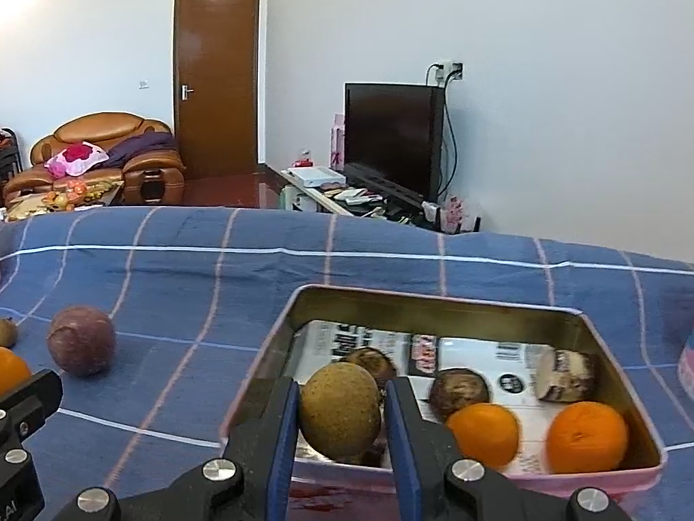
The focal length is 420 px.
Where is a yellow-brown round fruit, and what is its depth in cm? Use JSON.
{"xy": [338, 400], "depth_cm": 11.1}
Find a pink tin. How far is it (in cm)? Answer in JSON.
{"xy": [342, 499], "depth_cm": 15.2}
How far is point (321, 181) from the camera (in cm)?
214.0
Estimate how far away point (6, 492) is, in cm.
6.9
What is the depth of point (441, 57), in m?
1.535
